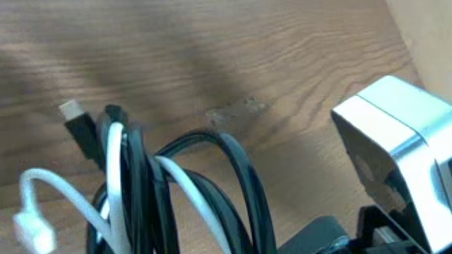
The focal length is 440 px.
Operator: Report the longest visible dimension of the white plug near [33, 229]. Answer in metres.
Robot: About 0.03 m
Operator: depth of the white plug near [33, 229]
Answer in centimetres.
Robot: About 27 cm
